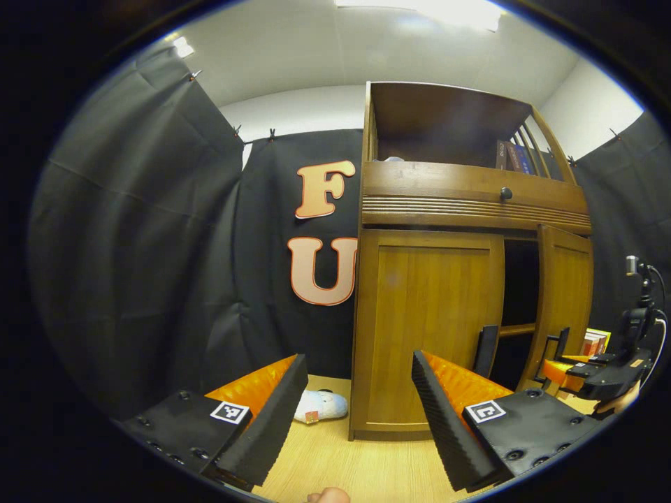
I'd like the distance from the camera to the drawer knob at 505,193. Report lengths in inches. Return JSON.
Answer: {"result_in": 12.3}
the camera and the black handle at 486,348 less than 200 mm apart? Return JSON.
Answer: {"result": false}
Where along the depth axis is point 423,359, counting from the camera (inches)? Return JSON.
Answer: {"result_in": 4.8}
